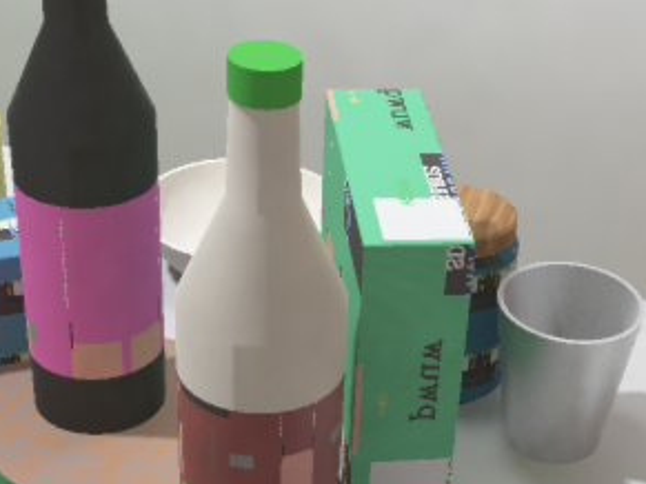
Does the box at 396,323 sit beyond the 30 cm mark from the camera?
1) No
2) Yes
2)

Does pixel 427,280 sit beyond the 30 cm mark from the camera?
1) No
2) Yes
2)

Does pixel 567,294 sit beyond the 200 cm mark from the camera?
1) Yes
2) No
2)

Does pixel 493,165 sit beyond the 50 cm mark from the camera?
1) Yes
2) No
1)

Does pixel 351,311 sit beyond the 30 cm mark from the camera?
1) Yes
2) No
1)

